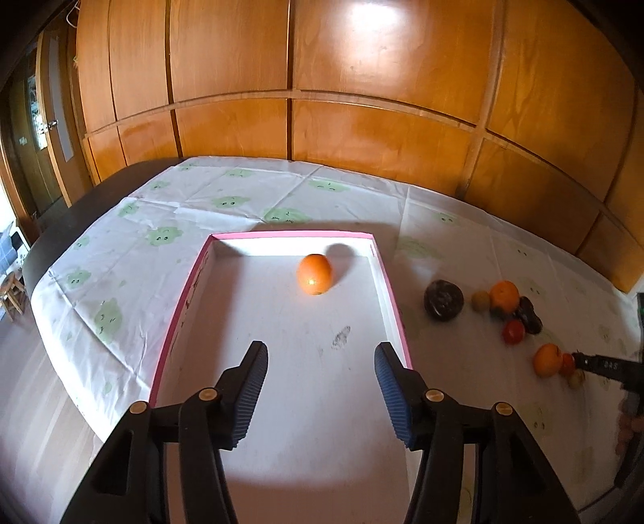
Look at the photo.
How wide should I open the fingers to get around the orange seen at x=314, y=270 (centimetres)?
approximately 3.4 cm

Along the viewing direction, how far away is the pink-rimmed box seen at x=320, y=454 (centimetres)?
approximately 14.3 cm

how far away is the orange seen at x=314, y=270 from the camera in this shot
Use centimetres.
approximately 22.6 cm

